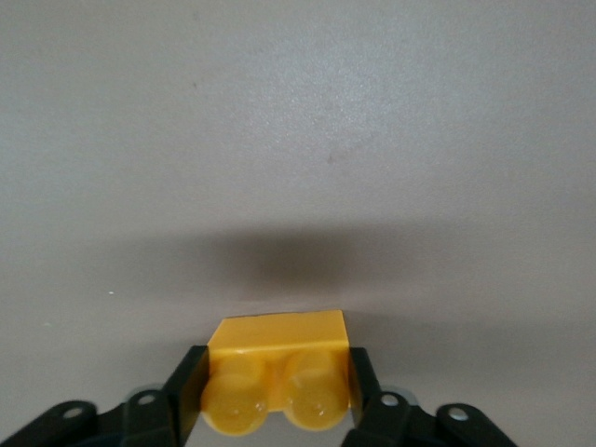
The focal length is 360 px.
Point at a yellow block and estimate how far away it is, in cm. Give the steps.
Position in the image: (276, 362)
Opposite edges: (209, 377), (346, 369)
Size in pixels = √((346 - 209)² + (377 - 369)²) = 137 px
Physical size ≈ 5.4 cm
Depth = focal length · physical size / size in pixels = 360 · 5.4 / 137 = 14.2 cm
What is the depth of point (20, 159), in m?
0.178
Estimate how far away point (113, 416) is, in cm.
11.1
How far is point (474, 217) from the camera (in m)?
0.174
